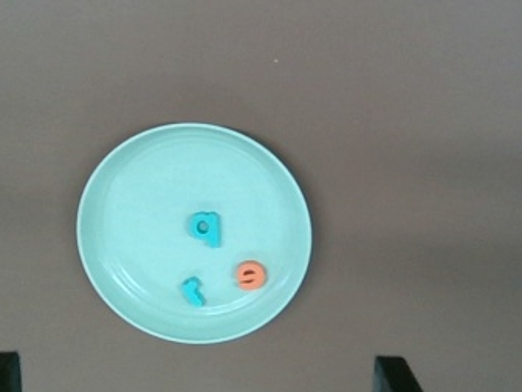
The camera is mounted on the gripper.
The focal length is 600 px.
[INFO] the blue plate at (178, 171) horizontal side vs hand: left
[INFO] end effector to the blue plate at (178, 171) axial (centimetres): 35.0
